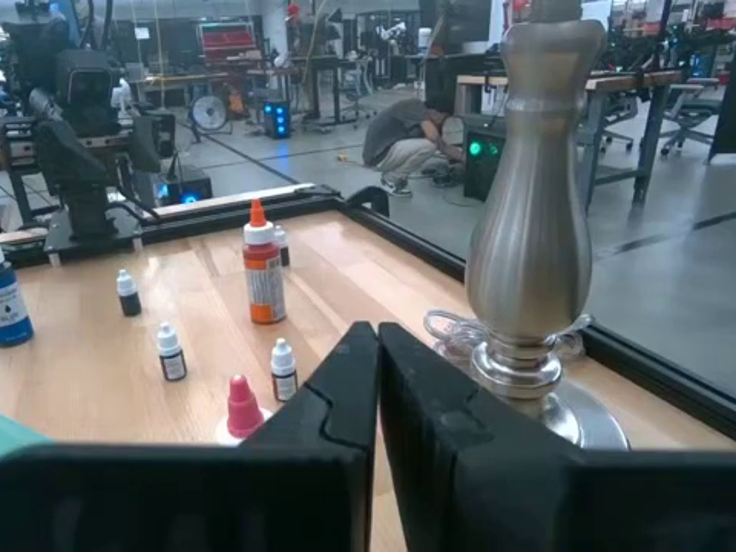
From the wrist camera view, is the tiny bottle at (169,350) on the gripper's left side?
yes

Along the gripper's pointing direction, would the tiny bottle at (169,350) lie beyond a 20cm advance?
yes

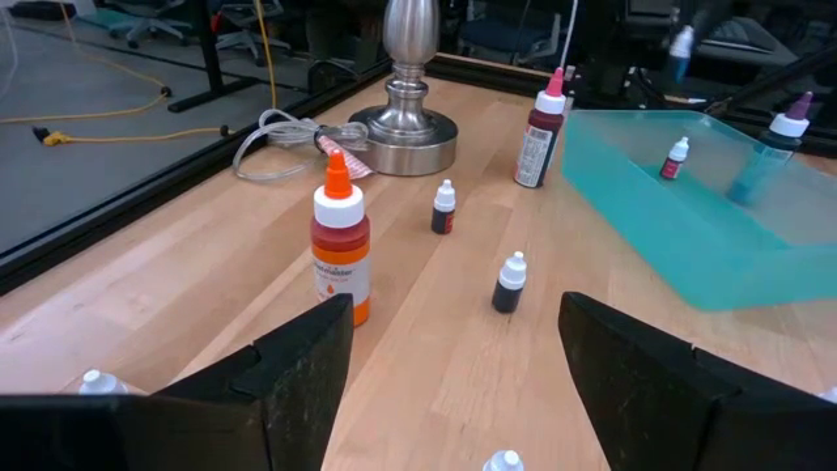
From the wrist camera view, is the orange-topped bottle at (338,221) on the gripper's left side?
yes

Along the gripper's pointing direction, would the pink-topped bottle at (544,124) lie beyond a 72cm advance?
no

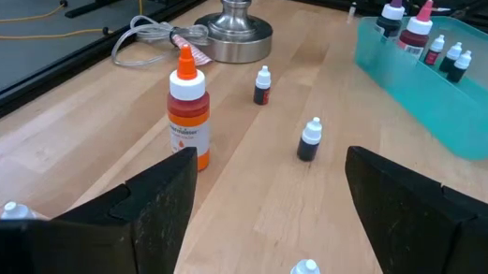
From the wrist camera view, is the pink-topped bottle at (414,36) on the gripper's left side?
no

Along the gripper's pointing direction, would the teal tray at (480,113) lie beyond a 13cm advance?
yes

